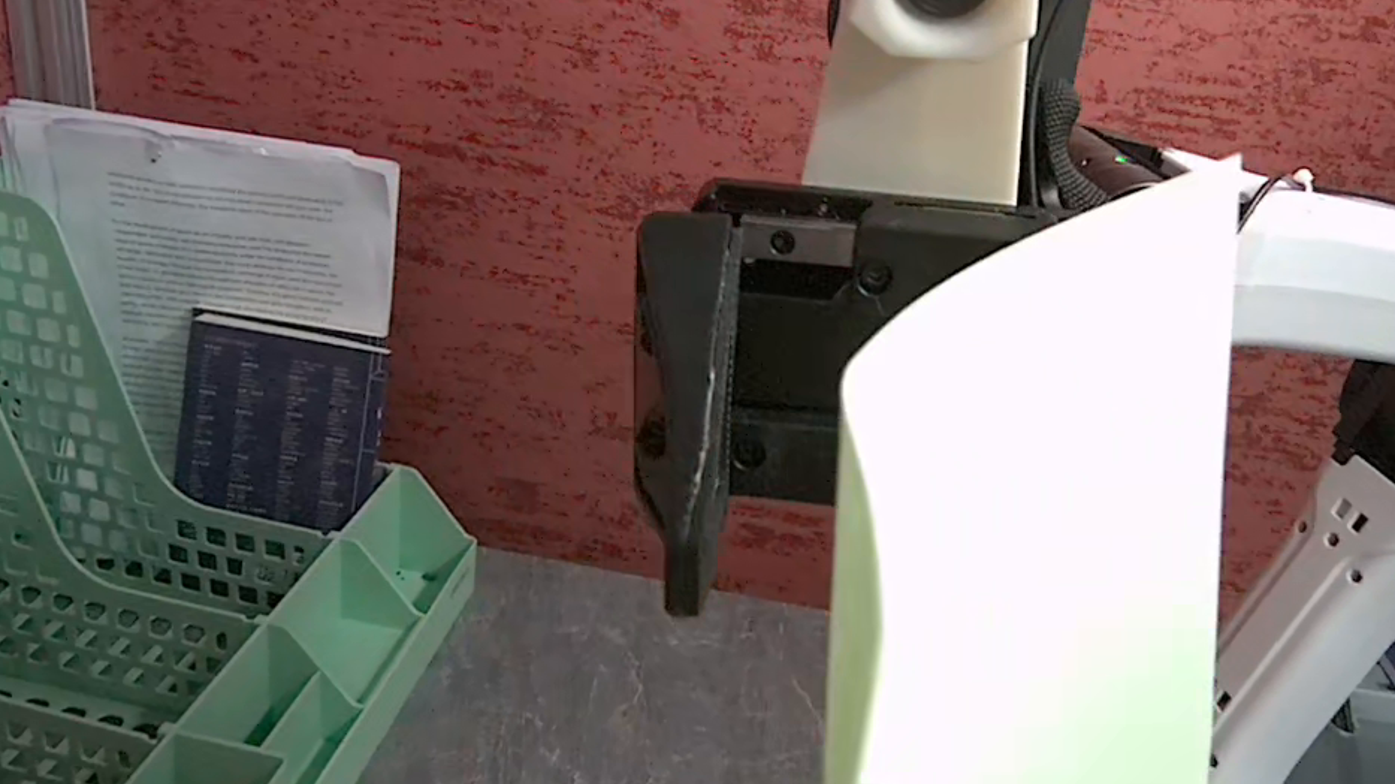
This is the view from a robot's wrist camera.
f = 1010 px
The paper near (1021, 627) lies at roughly 122 mm from the camera.
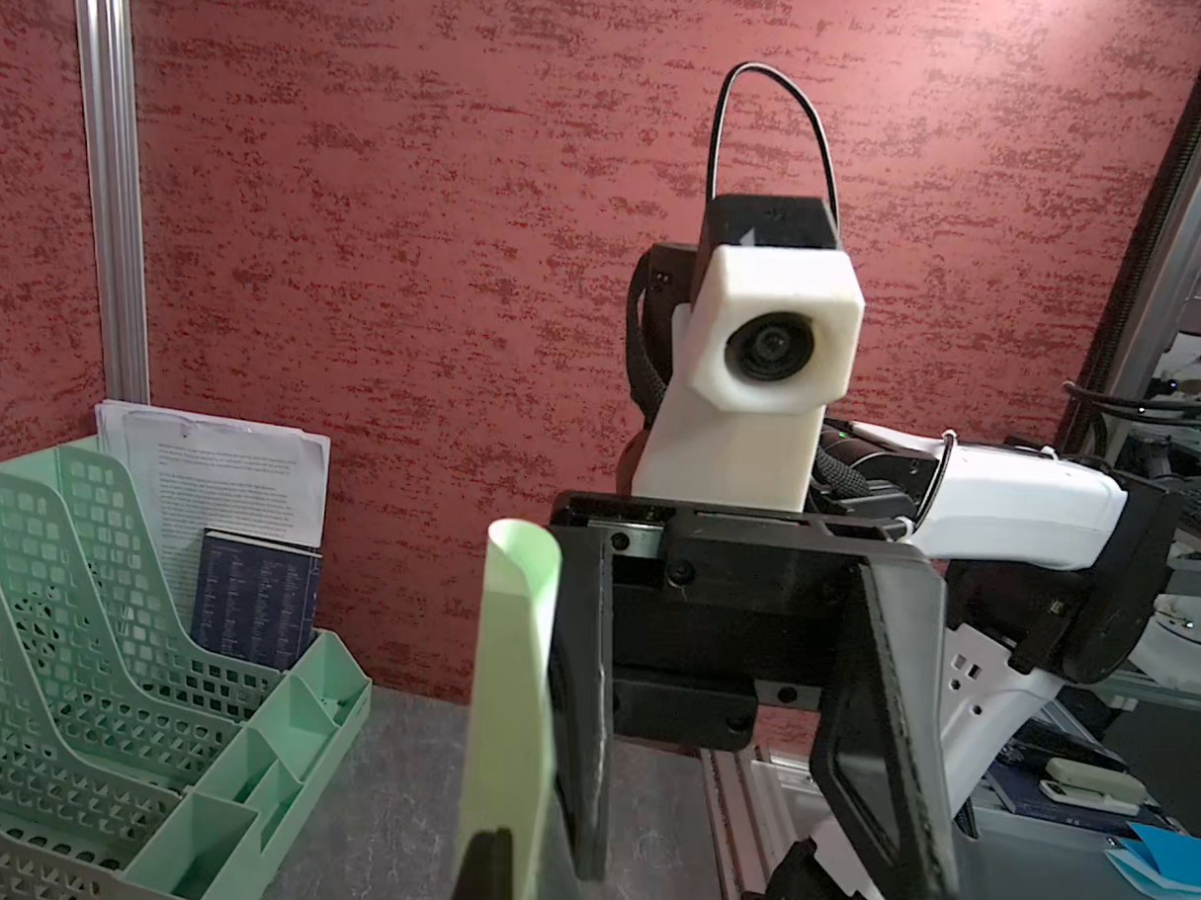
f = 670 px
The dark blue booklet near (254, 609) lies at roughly 731 mm from the camera.
